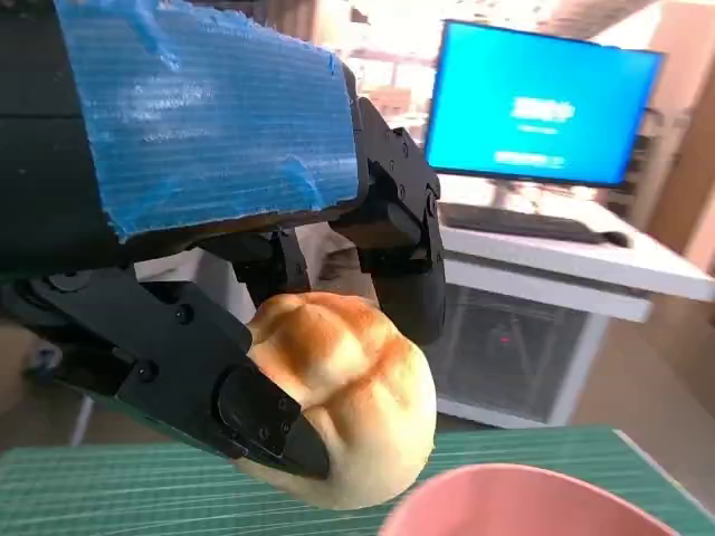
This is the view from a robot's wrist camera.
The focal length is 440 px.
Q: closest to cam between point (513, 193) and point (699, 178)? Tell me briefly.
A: In the comparison between point (513, 193) and point (699, 178), the closer to the camera is point (513, 193).
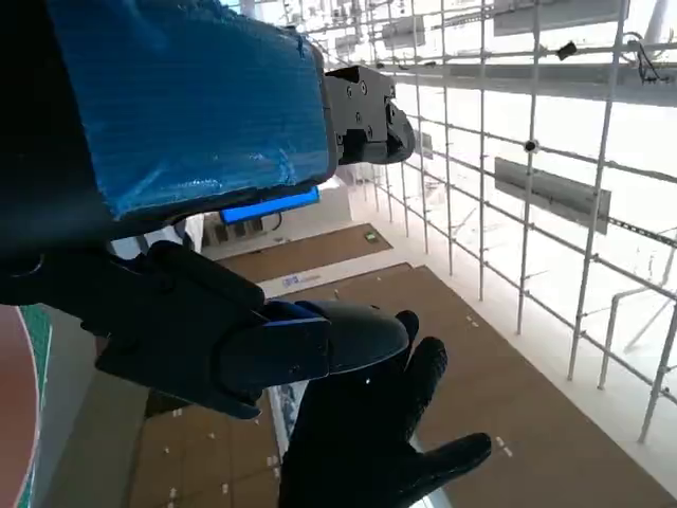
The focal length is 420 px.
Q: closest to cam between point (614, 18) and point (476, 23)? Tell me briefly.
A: In the comparison between point (614, 18) and point (476, 23), the closer to the camera is point (614, 18).
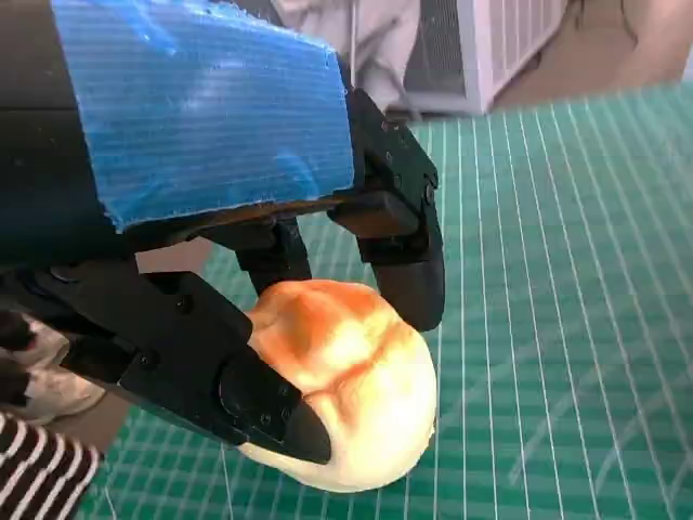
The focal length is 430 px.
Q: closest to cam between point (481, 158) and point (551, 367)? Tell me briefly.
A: In the comparison between point (481, 158) and point (551, 367), the closer to the camera is point (551, 367).
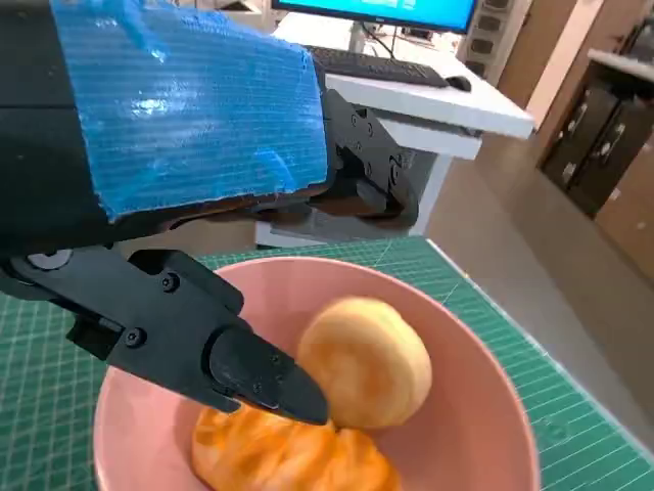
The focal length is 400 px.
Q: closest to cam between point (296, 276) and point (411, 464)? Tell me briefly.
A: In the comparison between point (296, 276) and point (411, 464), the closer to the camera is point (411, 464).
